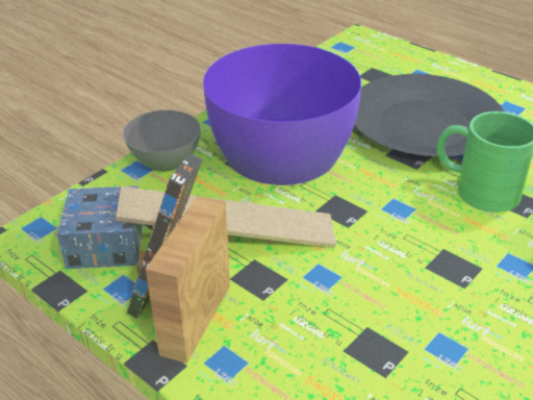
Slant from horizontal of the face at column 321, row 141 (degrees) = 83
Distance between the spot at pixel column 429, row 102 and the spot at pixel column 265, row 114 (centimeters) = 25.3
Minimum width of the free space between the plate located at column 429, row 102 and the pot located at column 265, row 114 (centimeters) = 1.7
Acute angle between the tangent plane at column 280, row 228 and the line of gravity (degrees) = 77
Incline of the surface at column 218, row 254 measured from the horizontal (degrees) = 90
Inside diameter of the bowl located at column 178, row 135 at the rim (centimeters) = 10.1
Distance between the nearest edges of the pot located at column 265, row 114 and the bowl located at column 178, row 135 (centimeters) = 1.4
